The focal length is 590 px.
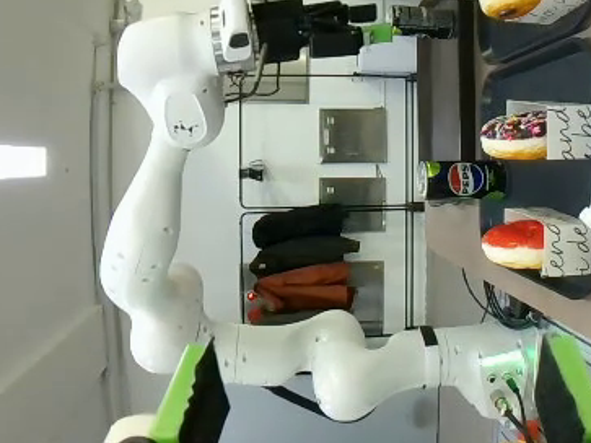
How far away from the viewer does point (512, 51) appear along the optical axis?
0.656 meters

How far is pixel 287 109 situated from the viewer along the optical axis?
3097 mm

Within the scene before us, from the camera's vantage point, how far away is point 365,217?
3107 mm

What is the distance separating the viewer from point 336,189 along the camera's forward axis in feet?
10.336

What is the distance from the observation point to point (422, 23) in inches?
33.41

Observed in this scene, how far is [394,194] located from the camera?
3.113 meters

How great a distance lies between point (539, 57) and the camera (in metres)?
0.584

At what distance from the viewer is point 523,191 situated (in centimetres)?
66.7

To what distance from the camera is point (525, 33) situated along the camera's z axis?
0.622 m

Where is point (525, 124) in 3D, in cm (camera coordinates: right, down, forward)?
(21.6, -9.1, 52.7)
